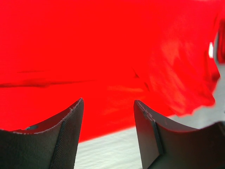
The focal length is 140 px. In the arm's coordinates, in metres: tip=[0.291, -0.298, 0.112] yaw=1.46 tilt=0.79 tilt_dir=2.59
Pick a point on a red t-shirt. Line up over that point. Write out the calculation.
Red t-shirt: pixel (105, 52)
Going straight down, the gripper lands at: (88, 87)
Error right in the picture ≈ 0.030 m
Error up in the picture ≈ 0.057 m
Picture right, in the arm's axes = (cos(yaw), sin(yaw)) = (cos(1.46), sin(1.46)) = (0.111, 0.994)
Picture up, in the arm's axes = (-sin(yaw), cos(yaw)) = (-0.994, 0.111)
Move = error right · picture right + error up · picture up = 0.030 · (0.111, 0.994) + 0.057 · (-0.994, 0.111) = (-0.053, 0.036) m
Target = tip + move = (0.291, -0.298) + (-0.053, 0.036) = (0.238, -0.262) m
Length of the move = √((-0.053)² + 0.036²) = 0.064 m
Lined up to begin with (within 0.02 m)? 0.064 ≥ 0.02, so no
